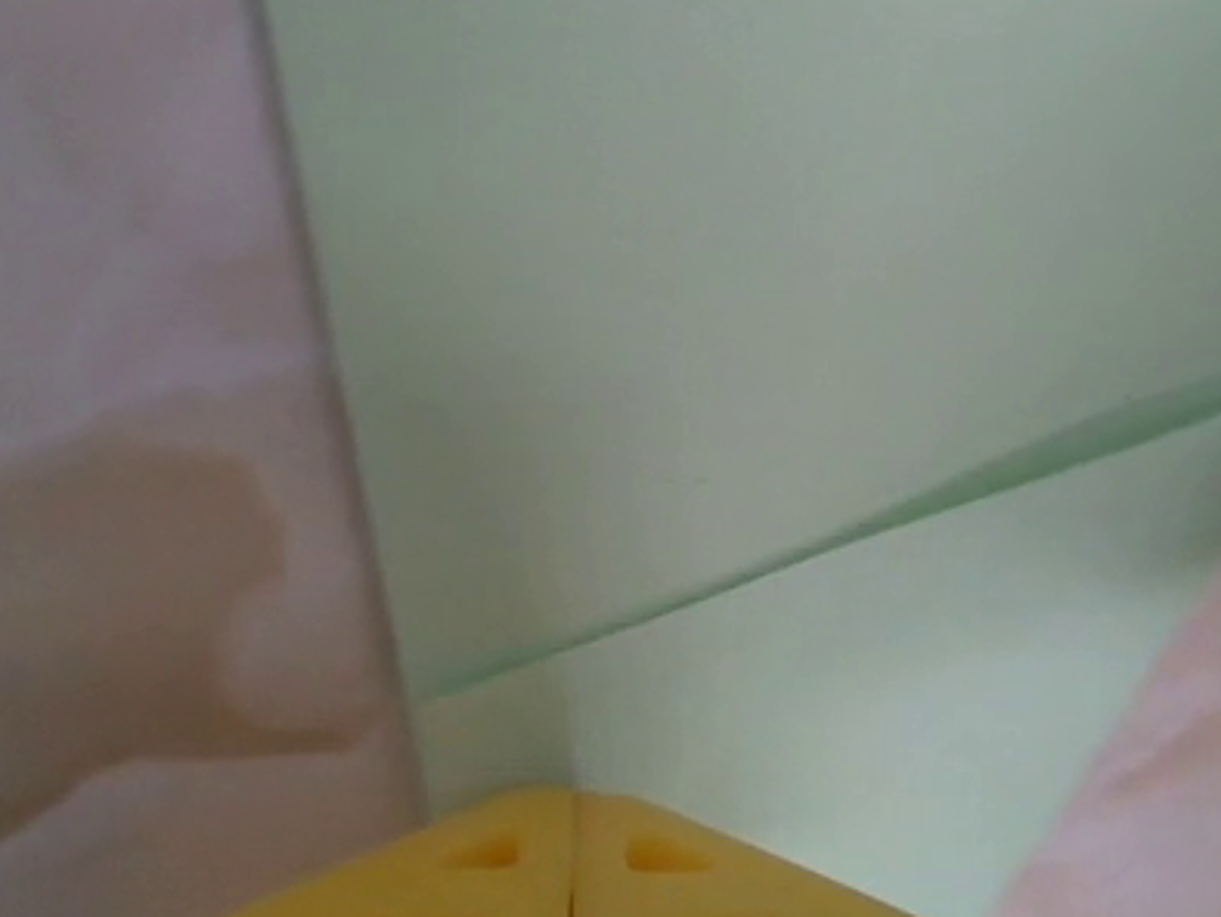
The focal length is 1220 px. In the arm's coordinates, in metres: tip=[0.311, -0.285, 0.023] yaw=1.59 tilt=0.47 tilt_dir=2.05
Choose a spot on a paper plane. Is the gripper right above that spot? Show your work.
Paper plane: pixel (835, 184)
Going straight down, the gripper lands at: (543, 811)
Gap right in the picture: about 0.023 m
Gap up in the picture: about 0.050 m
Picture right, in the arm's axes = (cos(yaw), sin(yaw)) = (cos(1.59), sin(1.59)) = (-0.019, 1.000)
Picture up, in the arm's axes = (-sin(yaw), cos(yaw)) = (-1.000, -0.019)
Move = gap right * picture right + gap up * picture up = 0.023 * (-0.019, 1.000) + 0.050 * (-1.000, -0.019) = (-0.050, 0.022) m
New position = tip + move = (0.311, -0.285) + (-0.050, 0.022) = (0.261, -0.263) m
Distance to move = sqrt((-0.050)^2 + 0.022^2) = 0.055 m
Lined up (within 0.02 m)? 0.055 >= 0.02, so no
